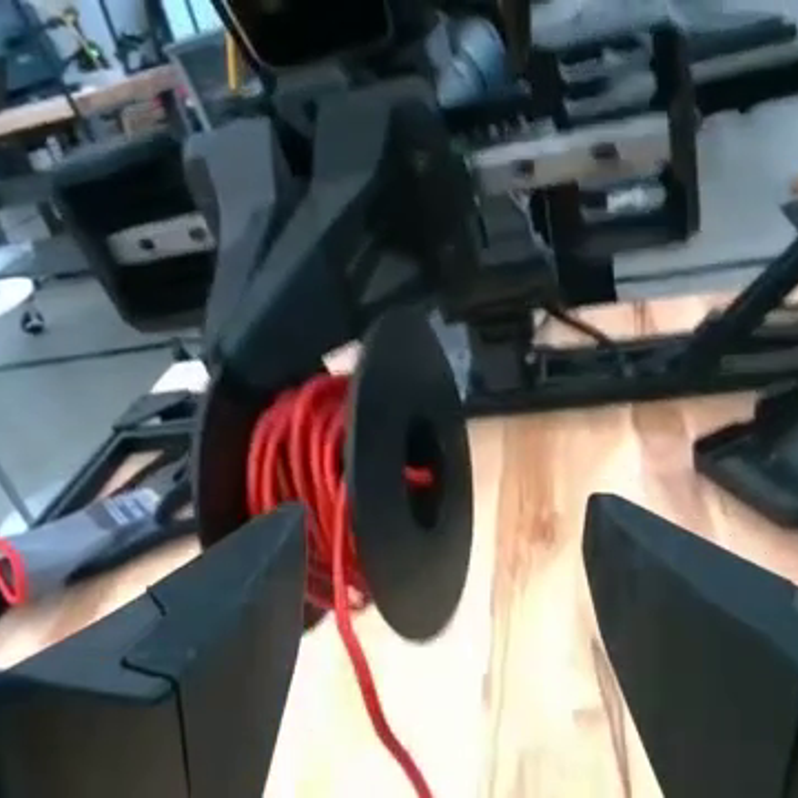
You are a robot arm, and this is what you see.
**What's the forward offset of the round black disc seen at (406, 402) from the fingertips along the tool axis? Answer in cm. A rough figure will do. Digits only.**
4

